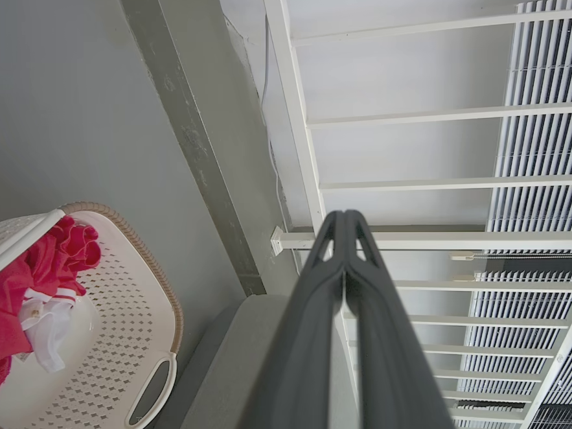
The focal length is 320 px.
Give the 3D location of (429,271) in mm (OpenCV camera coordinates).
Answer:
(543, 216, 1137)

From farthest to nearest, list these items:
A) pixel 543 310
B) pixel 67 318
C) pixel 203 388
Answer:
pixel 543 310 → pixel 203 388 → pixel 67 318

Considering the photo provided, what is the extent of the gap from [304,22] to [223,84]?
29.3 cm

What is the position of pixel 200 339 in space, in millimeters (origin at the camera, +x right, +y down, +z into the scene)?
(-202, 298, 796)

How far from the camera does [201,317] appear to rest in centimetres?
80.5

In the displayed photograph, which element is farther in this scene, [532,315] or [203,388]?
[532,315]

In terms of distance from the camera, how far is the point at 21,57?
43.8 cm

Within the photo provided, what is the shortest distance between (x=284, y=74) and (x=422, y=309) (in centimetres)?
102.6

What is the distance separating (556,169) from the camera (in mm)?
682

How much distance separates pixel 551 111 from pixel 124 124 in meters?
0.869

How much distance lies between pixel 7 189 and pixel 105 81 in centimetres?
23.7

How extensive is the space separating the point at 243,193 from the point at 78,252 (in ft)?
1.590

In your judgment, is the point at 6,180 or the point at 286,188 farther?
the point at 286,188

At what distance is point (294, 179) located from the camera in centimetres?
112.6

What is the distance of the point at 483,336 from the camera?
3.708ft

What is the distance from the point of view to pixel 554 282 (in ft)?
2.956

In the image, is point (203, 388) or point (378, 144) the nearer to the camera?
point (203, 388)

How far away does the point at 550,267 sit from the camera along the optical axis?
899 mm

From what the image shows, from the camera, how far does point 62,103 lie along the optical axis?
0.493 m

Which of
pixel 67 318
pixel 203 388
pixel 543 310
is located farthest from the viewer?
pixel 543 310

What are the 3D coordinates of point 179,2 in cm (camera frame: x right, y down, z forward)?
(-20.8, -41.6, 62.2)

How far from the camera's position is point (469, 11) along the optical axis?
70.3cm

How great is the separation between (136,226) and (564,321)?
4.259 ft
